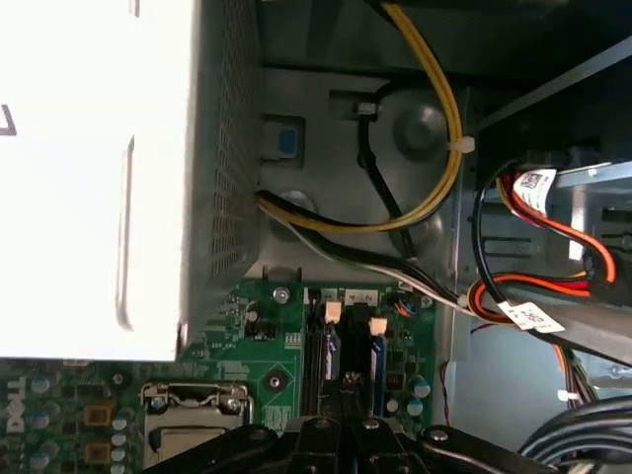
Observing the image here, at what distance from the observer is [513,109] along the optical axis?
17.1cm

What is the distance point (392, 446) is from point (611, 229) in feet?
0.636

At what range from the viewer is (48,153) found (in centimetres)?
4.7

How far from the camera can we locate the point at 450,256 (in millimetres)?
211

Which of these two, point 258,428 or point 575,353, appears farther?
point 575,353

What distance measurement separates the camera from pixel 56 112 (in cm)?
4.7

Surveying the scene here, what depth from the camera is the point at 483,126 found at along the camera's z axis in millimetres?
196

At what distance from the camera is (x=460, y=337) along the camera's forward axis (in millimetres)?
208

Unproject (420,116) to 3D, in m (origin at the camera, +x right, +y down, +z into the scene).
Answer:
(0.056, -0.067, 0.207)

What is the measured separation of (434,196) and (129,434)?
177mm

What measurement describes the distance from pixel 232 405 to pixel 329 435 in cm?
10.4

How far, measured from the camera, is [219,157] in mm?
71

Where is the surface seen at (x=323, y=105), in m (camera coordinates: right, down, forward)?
(0.005, -0.071, 0.203)

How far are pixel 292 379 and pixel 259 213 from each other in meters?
0.085

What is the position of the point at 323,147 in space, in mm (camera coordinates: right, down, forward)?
(5, -49, 203)

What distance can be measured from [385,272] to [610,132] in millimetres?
104

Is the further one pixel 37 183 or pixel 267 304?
pixel 267 304

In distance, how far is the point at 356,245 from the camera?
206 mm

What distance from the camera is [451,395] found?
0.215m

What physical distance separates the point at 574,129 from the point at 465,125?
0.073 meters

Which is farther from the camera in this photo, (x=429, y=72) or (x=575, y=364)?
(x=575, y=364)

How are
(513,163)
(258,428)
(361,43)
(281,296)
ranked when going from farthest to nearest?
1. (281,296)
2. (361,43)
3. (513,163)
4. (258,428)

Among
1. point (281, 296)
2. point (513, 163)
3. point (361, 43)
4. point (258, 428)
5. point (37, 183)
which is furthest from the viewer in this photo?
point (281, 296)
